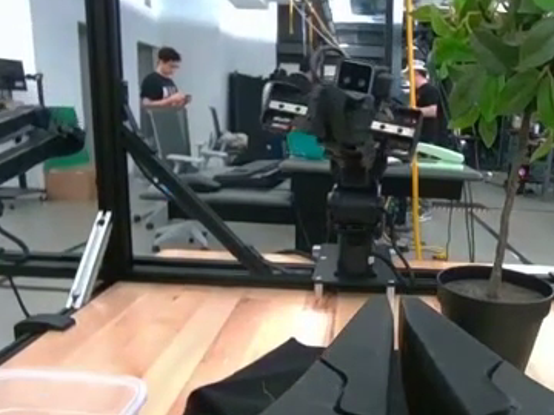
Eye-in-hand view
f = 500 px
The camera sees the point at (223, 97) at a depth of 514.0 centimeters.
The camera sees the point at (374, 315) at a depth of 9.2 centimeters.
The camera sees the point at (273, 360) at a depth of 51.9 centimeters.
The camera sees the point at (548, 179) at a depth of 551.9 centimeters.
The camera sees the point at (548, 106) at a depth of 36.8 centimeters.
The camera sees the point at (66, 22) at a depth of 508.2 centimeters.
